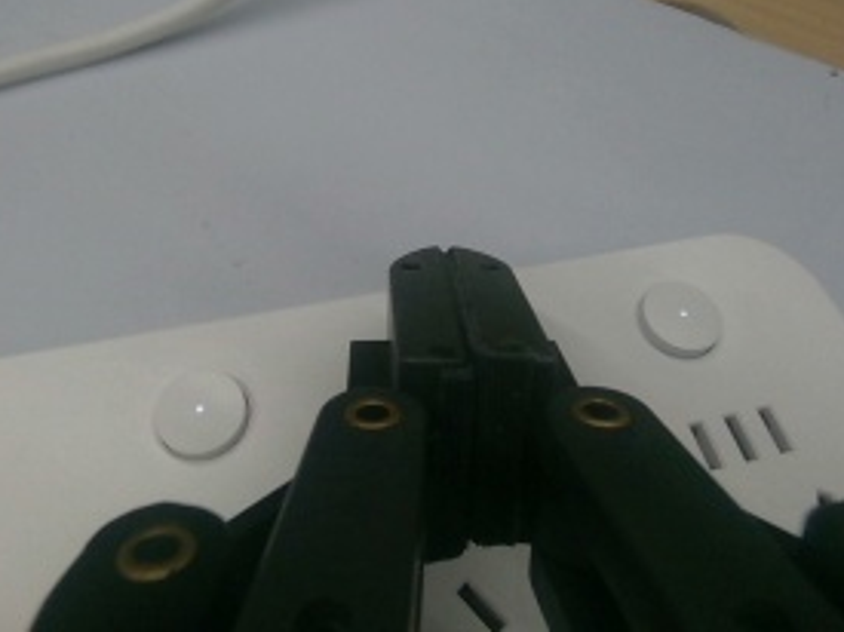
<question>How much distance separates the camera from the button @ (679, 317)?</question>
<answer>Around 11.7 cm</answer>
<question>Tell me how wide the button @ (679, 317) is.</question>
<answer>Around 1.4 cm</answer>
